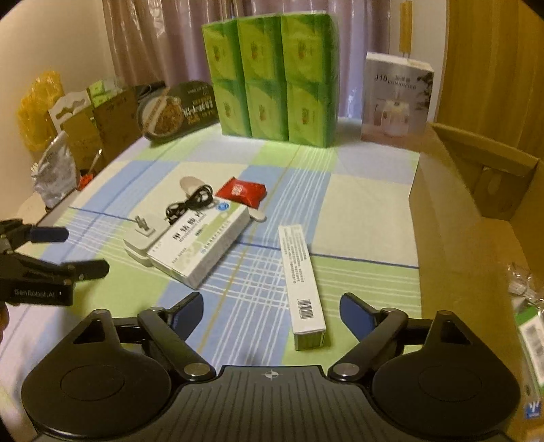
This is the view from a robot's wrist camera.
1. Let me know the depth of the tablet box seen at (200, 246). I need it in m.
0.28 m
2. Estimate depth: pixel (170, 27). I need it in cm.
108 cm
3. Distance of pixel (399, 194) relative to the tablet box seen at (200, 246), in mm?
295 mm
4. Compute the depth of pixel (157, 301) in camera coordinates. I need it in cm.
26 cm
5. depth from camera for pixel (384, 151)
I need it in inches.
18 in
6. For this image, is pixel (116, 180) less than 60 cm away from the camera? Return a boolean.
true
